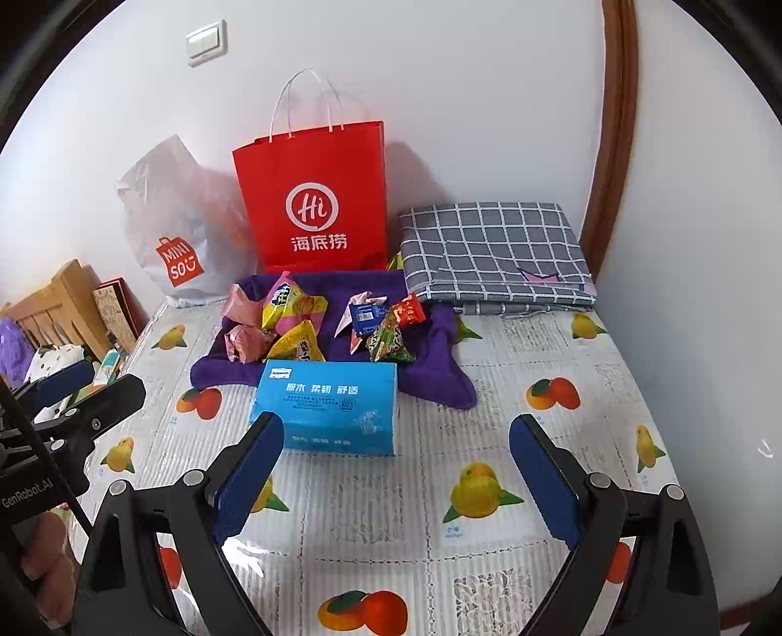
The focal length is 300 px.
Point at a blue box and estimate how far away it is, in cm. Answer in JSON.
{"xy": [335, 407], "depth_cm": 29.1}
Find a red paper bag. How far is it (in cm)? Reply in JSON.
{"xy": [313, 188], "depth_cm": 40.4}
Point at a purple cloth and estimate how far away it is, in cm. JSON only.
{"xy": [435, 378], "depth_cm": 34.8}
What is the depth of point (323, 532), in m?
0.247
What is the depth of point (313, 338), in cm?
39.9
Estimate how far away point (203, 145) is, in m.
0.406
